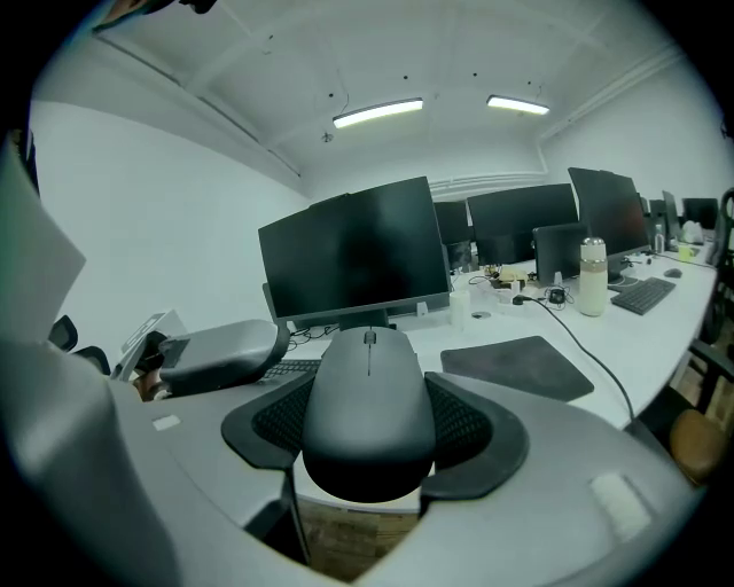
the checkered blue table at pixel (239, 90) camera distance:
Not in view
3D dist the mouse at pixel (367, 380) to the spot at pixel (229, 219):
87.8 inches
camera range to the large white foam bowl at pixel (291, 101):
Large white foam bowl not found
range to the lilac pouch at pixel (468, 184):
No lilac pouch in view
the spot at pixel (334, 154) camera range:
116.8 inches
